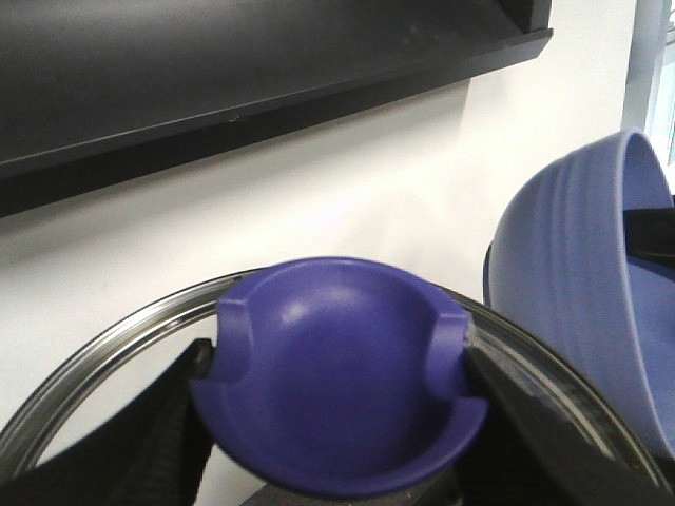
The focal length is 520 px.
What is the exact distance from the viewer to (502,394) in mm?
98

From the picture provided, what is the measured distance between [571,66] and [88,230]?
586mm

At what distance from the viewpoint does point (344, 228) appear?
0.437 m

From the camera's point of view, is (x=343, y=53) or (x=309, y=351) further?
(x=343, y=53)

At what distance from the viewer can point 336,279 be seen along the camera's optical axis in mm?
128

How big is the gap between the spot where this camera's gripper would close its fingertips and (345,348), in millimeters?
7

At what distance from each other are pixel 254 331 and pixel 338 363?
2.0 cm

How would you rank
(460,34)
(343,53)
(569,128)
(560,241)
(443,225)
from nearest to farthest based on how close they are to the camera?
(560,241)
(343,53)
(460,34)
(443,225)
(569,128)

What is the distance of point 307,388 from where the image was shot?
0.368 feet

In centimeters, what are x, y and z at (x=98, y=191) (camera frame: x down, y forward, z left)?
(-2.3, 29.1, 13.3)

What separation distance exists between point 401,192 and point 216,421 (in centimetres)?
40.0

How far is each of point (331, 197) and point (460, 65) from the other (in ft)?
0.454

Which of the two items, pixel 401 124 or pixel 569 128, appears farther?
pixel 569 128

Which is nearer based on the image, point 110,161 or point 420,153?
point 110,161

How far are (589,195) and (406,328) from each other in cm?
12.1

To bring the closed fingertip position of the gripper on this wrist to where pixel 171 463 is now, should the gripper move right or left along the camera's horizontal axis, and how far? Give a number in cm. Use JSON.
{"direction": "left", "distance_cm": 3.0}

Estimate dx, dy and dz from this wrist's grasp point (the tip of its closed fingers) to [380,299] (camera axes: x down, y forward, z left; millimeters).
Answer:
(-17, 9, -11)

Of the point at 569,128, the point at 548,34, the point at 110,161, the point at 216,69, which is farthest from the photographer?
the point at 569,128

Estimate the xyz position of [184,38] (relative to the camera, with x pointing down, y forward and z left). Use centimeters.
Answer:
(-9.6, 26.1, 7.7)

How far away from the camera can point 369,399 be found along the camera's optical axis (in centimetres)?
11.0

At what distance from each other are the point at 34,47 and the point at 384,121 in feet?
0.911

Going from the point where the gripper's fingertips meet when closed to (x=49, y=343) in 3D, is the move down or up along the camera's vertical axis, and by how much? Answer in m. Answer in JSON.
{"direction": "down", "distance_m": 0.029}

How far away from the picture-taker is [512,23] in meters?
0.427

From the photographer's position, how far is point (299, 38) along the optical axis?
0.996 feet

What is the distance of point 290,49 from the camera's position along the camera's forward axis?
29.8 centimetres

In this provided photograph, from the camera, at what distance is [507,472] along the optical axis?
0.097 m

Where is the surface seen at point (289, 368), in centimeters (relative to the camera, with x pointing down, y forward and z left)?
(3.0, 11.4, 1.1)
